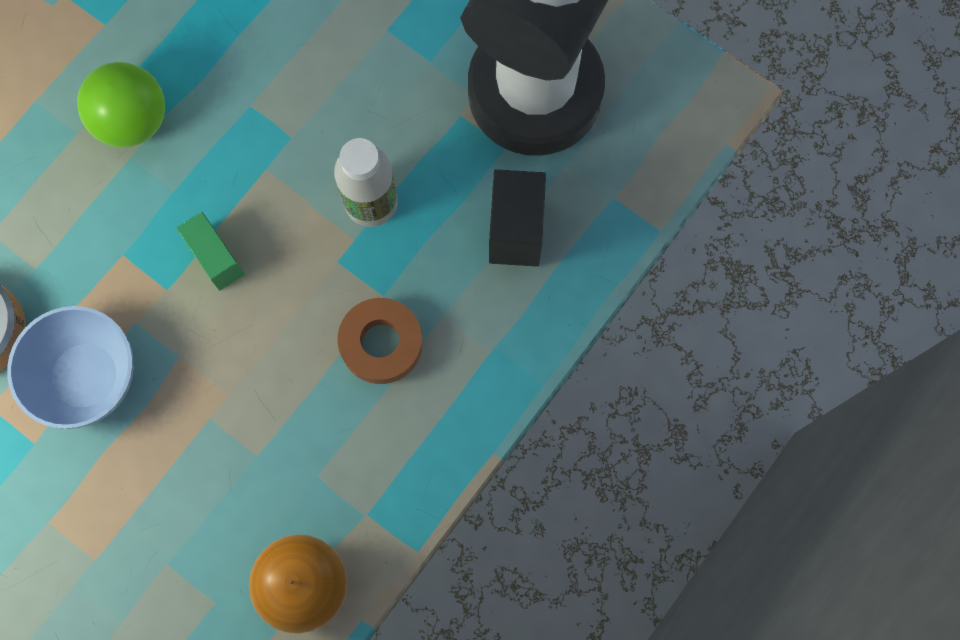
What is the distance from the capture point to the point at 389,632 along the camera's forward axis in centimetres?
191.5

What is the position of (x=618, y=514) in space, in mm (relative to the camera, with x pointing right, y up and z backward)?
(215, -302, -1955)

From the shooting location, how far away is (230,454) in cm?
102.7

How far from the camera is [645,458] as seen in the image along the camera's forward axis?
197.6cm

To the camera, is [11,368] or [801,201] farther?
[801,201]

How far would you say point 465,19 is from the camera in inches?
35.94

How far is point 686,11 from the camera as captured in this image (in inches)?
84.89

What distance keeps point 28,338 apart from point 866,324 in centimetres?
140.9

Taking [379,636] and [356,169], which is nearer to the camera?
[356,169]

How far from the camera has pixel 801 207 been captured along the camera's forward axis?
6.798ft

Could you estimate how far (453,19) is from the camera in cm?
111.8

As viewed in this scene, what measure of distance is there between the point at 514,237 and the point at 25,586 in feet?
1.567

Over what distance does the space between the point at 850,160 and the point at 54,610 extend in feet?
5.023

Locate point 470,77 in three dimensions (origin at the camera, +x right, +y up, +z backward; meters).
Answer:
(-0.008, 0.206, -1.069)

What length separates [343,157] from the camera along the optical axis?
0.975m

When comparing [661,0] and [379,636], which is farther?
[661,0]

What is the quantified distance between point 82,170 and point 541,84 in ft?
1.327
